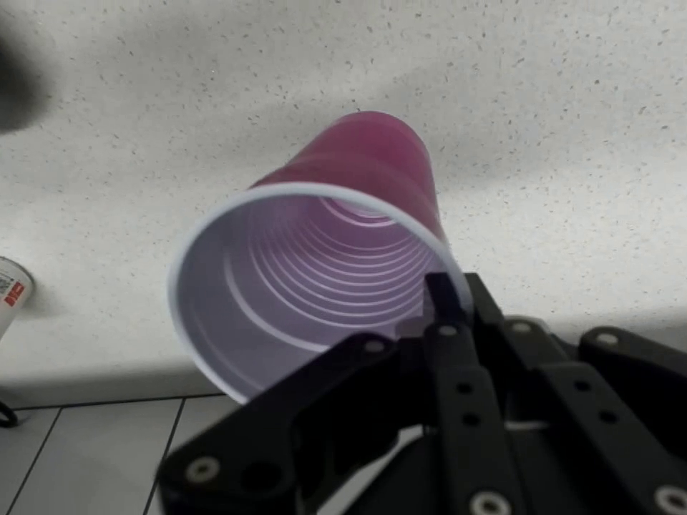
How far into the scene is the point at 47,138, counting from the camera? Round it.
Approximately 38 centimetres.

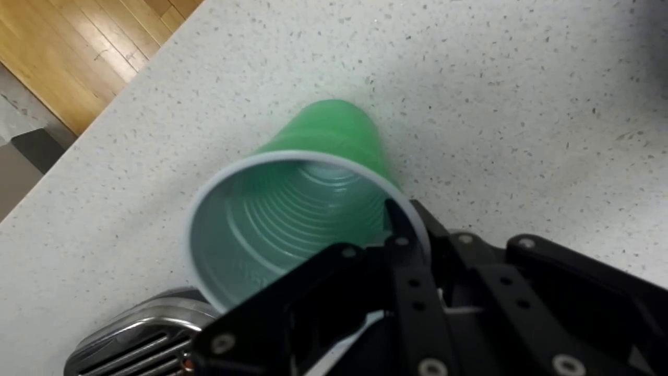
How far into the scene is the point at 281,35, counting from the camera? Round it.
Approximately 22 centimetres.

